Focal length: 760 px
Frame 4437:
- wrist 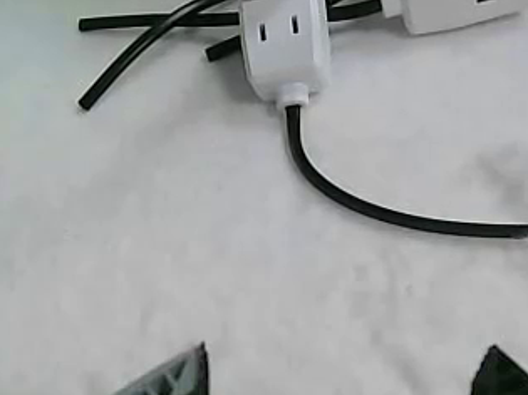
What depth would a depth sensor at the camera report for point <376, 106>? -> Approximately 27.5 cm
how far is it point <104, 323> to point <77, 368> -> Approximately 1.6 cm
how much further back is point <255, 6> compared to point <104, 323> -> Approximately 4.4 cm
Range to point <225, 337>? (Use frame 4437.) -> Approximately 22.1 cm
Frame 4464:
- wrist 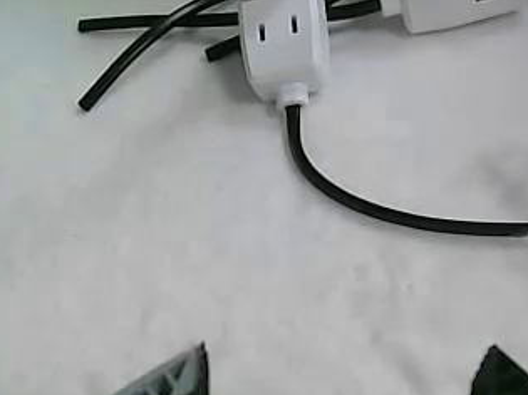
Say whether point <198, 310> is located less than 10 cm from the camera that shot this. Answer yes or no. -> No
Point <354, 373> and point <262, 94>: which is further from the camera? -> Point <262, 94>
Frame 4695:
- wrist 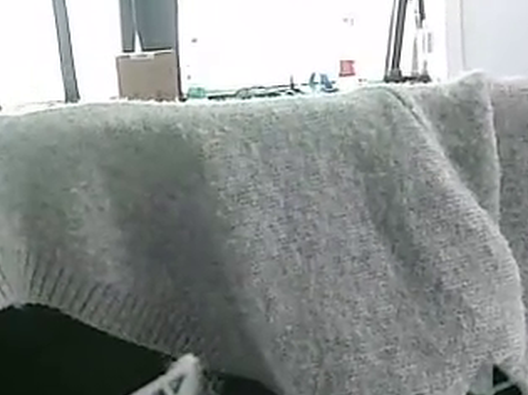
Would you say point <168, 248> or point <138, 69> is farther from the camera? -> Point <138, 69>
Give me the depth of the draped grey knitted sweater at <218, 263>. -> Approximately 42.2 cm
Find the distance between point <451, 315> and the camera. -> Approximately 39.5 cm
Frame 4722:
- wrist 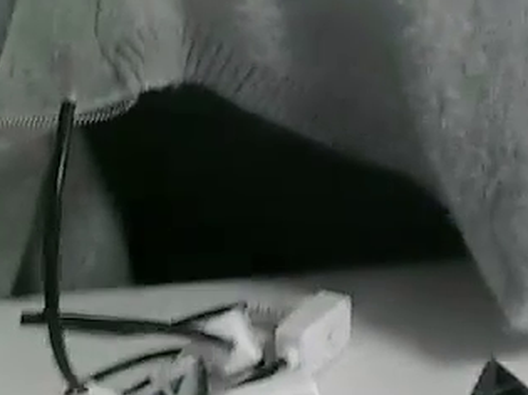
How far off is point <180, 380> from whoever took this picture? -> Approximately 11.7 cm
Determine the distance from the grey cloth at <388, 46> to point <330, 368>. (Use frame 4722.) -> Approximately 17.1 cm
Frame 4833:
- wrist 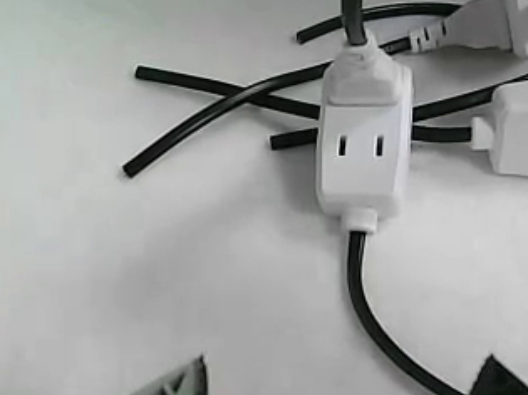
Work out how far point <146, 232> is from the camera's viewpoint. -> Approximately 25.5 cm
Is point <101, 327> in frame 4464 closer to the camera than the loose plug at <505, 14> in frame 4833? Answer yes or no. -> Yes
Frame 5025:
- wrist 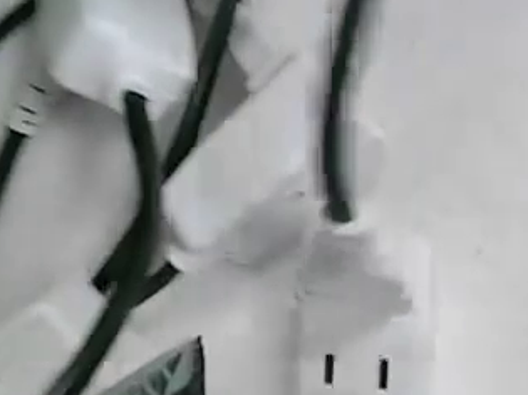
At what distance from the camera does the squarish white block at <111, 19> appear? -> Approximately 15.3 cm
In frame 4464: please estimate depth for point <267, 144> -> Approximately 27.1 cm
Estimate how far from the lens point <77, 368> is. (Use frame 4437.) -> Approximately 22.2 cm
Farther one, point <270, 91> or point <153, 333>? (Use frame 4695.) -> Point <270, 91>
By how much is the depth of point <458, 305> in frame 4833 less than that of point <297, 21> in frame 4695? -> 241.4 cm
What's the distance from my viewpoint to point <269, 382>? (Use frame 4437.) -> Approximately 20.8 cm
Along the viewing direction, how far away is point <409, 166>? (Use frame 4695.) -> Approximately 41.4 cm
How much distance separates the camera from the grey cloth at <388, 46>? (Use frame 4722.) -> Approximately 38.7 cm
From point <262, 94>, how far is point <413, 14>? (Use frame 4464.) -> Approximately 6.4 cm
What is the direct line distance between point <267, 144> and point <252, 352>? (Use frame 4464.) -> Approximately 8.4 cm
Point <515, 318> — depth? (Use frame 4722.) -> Approximately 37.6 cm
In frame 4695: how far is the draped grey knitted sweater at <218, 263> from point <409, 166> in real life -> Approximately 11.8 cm
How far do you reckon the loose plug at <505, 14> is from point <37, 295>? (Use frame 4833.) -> Approximately 18.9 cm
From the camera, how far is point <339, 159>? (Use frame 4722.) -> Approximately 49.1 cm
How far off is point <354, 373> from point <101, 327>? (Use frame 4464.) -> Approximately 7.9 cm
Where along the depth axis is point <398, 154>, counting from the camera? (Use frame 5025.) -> Approximately 18.5 cm
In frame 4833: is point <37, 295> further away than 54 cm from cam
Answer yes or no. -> No
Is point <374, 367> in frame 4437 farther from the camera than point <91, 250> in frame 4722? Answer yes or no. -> No
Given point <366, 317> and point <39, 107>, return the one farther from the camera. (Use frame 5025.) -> Point <39, 107>
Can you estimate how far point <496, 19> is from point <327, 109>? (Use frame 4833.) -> Approximately 8.1 cm
